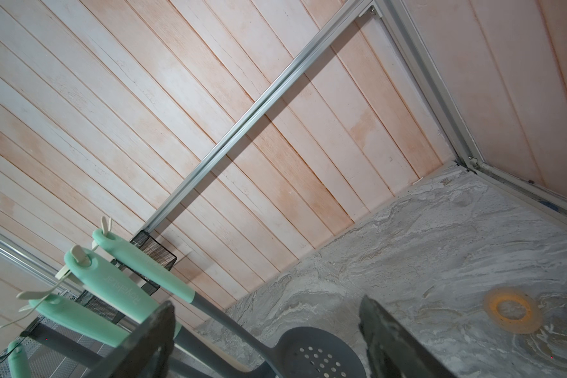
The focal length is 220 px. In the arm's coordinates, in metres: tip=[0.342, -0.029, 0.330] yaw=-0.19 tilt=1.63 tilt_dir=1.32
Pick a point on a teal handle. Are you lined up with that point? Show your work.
Teal handle: pixel (114, 244)
Spot straight below the gripper: below the image
Error right in the image ≈ -0.125 m
Error up in the image ≈ 0.094 m
Image right, in the arm's axes = (cos(yaw), sin(yaw)) = (cos(-0.19), sin(-0.19)) = (0.982, -0.189)
Image up, in the arm's axes = (-sin(yaw), cos(yaw)) = (0.189, 0.982)
Move = error right × image right + error up × image up = -0.125 × (0.982, -0.189) + 0.094 × (0.189, 0.982) = (-0.105, 0.116) m
Target = tip + move = (0.342, -0.029) + (-0.105, 0.116) = (0.237, 0.087) m
Length of the move = √((-0.105)² + 0.116²) = 0.156 m
Lined up (within 0.02 m)? 0.156 ≥ 0.02, so no
